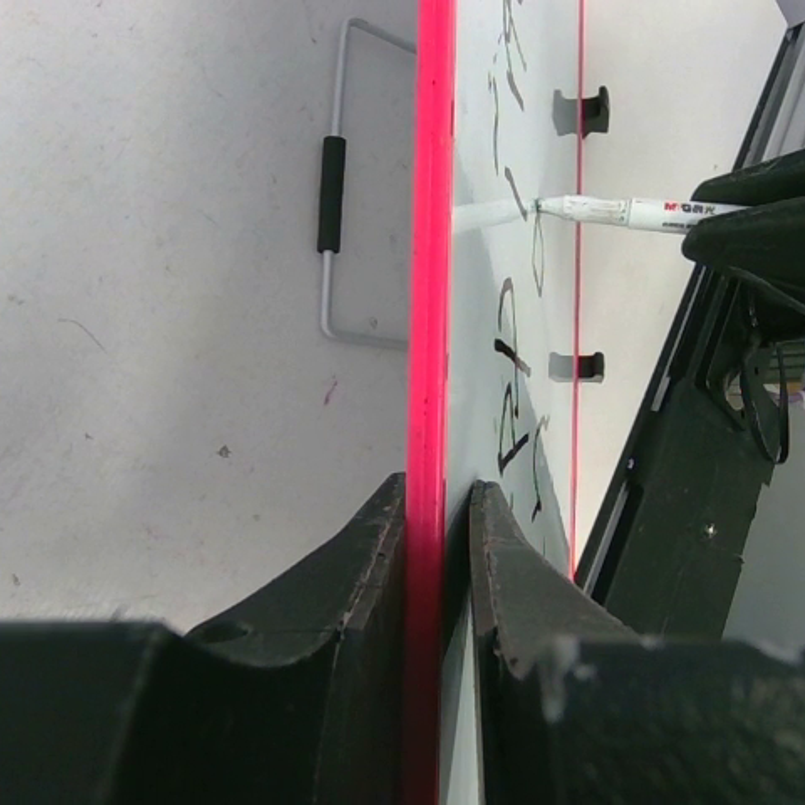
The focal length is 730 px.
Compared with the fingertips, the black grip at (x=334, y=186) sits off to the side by 5.8 cm to the left.
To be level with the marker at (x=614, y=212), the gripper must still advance 11.5 cm.
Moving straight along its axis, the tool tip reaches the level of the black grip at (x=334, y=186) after 20.9 cm.
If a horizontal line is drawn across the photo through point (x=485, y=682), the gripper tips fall above it.
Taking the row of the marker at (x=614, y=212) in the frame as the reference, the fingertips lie below it.
